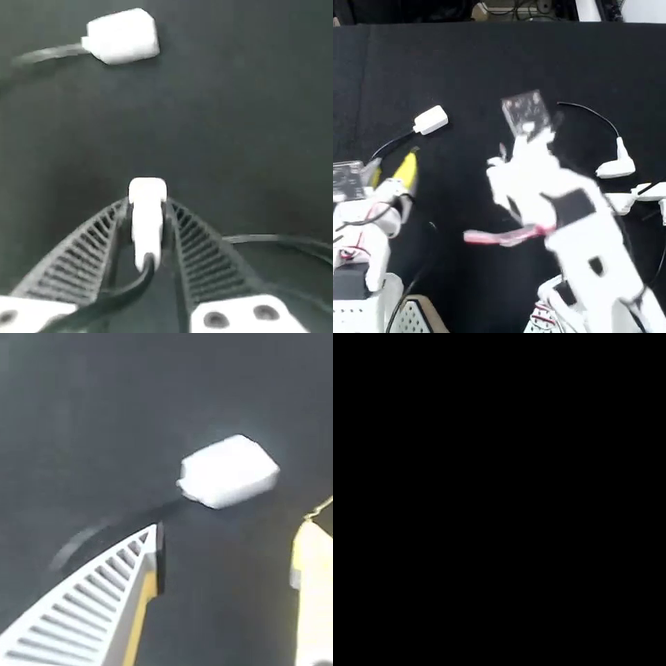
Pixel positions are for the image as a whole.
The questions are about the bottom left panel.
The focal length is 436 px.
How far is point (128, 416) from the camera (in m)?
0.330
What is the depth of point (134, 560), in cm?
11.0
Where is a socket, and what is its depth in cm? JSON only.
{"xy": [227, 471], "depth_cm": 28.1}
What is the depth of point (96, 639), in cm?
8.5
